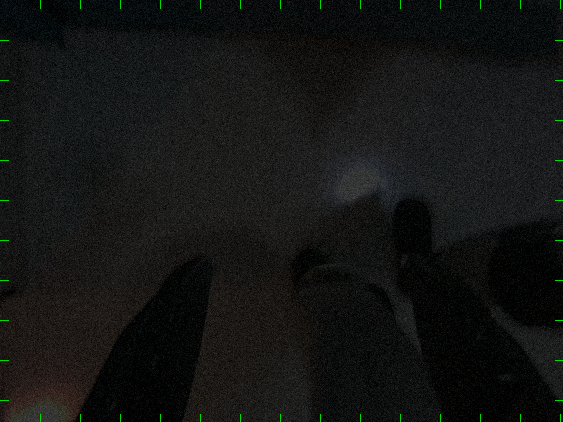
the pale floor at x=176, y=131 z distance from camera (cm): 66.3
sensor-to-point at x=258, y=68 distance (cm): 65.2
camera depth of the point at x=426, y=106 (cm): 63.7
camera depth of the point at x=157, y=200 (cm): 66.7
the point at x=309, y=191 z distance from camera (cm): 65.1
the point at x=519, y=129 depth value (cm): 63.1
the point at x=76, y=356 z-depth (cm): 68.3
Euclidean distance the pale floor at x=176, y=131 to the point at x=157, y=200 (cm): 13.4
